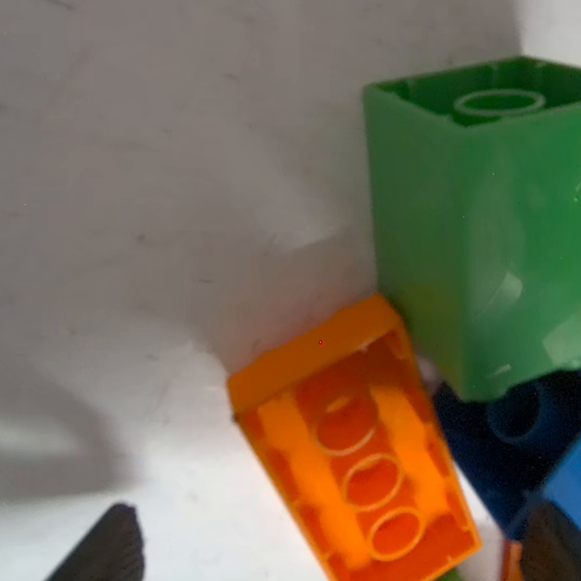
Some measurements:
- To reach the long orange lego near (332, 406) starting at the green lego near (513, 150), which would be the wrong way to move in the image, right or left?
- right
- Turn this photo 90° to the right: does the green lego near (513, 150) end up below or above the long orange lego near (332, 406)?
- below
